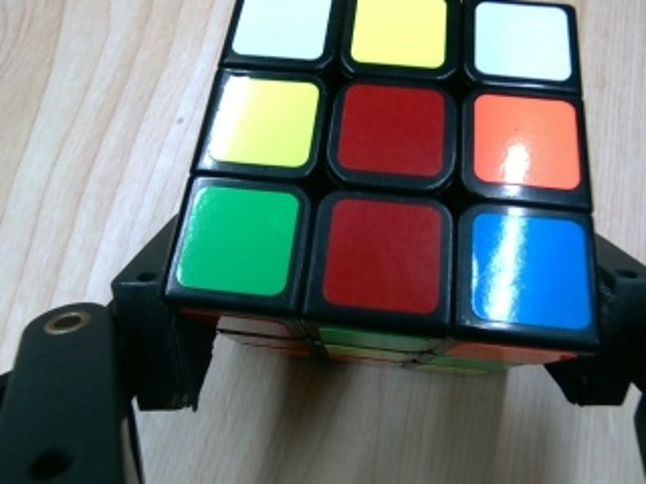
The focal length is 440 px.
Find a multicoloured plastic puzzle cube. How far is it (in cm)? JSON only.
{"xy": [382, 240], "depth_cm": 6.2}
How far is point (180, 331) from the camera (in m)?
0.071
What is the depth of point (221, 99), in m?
0.070
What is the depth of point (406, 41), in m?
0.072
